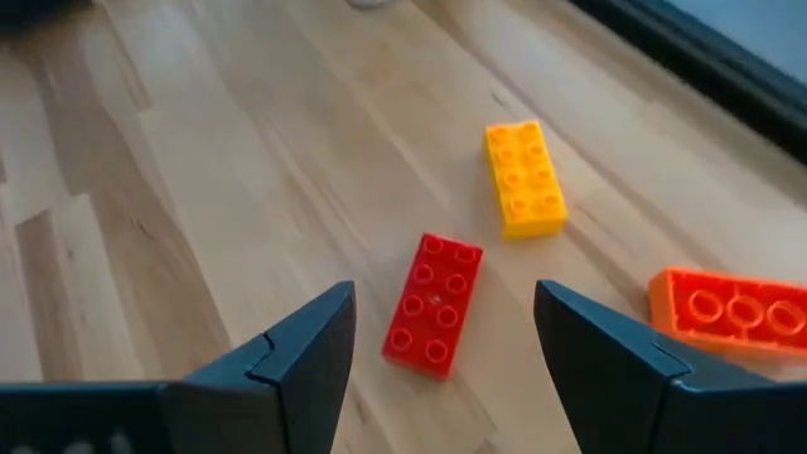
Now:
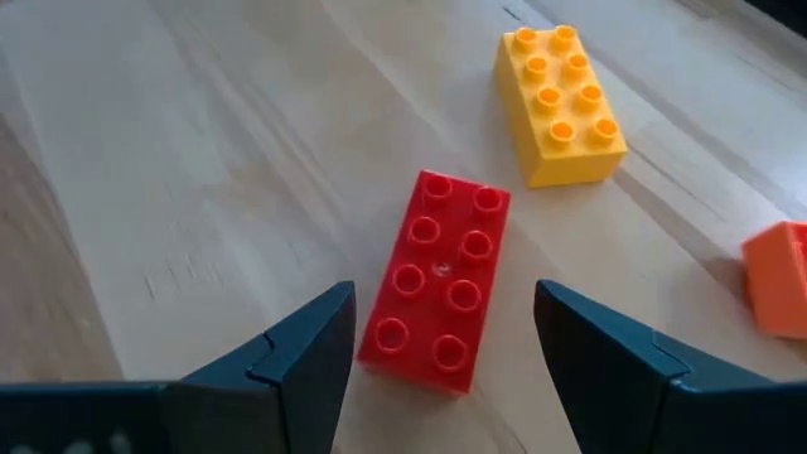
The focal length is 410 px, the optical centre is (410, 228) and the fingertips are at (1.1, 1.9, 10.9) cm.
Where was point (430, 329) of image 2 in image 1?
[425, 336]
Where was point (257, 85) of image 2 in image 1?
[314, 163]
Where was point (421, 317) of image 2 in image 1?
[420, 329]
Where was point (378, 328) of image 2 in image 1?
[393, 335]
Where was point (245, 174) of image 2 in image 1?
[307, 230]
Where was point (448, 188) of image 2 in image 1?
[439, 246]
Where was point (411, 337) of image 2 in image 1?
[413, 341]
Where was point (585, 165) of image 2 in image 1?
[537, 226]
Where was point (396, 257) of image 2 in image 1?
[405, 291]
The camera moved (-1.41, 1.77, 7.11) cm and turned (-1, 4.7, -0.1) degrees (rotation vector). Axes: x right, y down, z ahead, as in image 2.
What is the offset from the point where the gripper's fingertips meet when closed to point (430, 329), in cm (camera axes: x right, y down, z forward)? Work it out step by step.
Match in image 1: (425, 336)
Lens distortion: small
With the camera's turn undone = (425, 336) rotated by (1, -4.7, 0.1) degrees = (391, 328)
Shift in x = 391 - 430 = -39 px
Pixels from centre = 391 - 410 = -19 px
Depth = (focal length × move right - pixels from centre × move ahead) / shift = (410 × (-1.41) - (-19) × 7.11) / (-39) = (-578.1 - (-135.09)) / (-39) = -443.01 / (-39) = 11.4 cm
Right of the camera = (x - centre x) × depth / focal length = (430 - 410) × 11.4 / 410 = 0.6 cm
Down from the camera = (y - centre y) × depth / focal length = (329 - 228) × 11.4 / 410 = 2.8 cm
From the fingertips = (right, down, depth) - fingertips = (0.6, 2.8, 11.4) - (1.1, 1.9, 10.9) = (-0.5, 0.9, 0.5) cm
Between the fingers? maybe
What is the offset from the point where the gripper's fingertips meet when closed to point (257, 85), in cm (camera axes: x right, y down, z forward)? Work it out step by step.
Match in image 1: (314, 163)
Lens distortion: small
With the camera's turn undone = (314, 163) rotated by (1, -4.7, 0.1) degrees = (278, 154)
Shift in y = 154 - 85 = 69 px
Pixels from centre = 154 - 228 = -74 px
Depth = (focal length × move down - pixels from centre × move ahead) / shift = (410 × 1.77 - (-74) × 7.11) / 69 = (725.7 - (-526.14)) / 69 = 1251.84 / 69 = 18.1 cm
Right of the camera = (x - centre x) × depth / focal length = (257 - 410) × 18.1 / 410 = -6.8 cm
Down from the camera = (y - centre y) × depth / focal length = (85 - 228) × 18.1 / 410 = -6.3 cm
From the fingertips = (right, down, depth) - fingertips = (-6.8, -6.3, 18.1) - (1.1, 1.9, 10.9) = (-7.9, -8.2, 7.2) cm
Between the fingers? no
